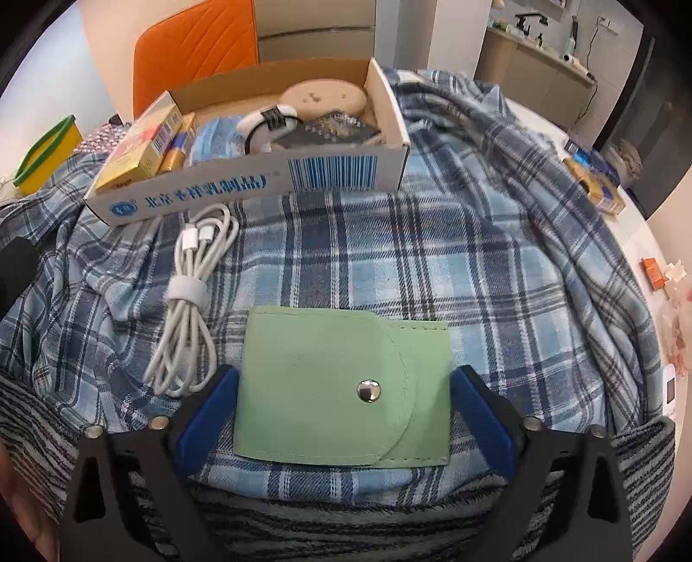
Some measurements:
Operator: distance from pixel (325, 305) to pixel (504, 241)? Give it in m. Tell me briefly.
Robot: About 0.108 m.
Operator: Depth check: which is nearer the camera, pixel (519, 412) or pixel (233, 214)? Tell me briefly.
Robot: Pixel (519, 412), it seems.
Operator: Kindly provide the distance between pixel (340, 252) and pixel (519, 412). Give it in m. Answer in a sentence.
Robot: My estimate is 0.126 m.
